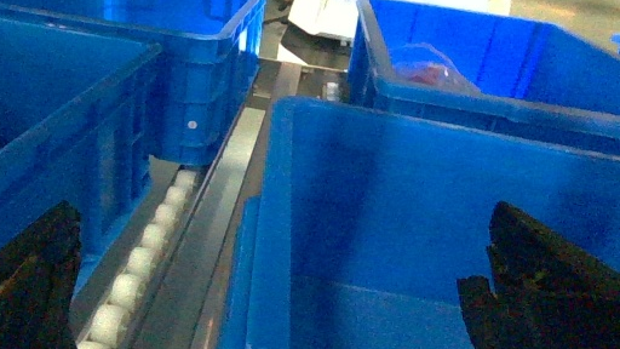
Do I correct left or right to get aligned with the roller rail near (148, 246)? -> left
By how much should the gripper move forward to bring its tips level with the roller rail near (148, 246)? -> around 27.0 cm
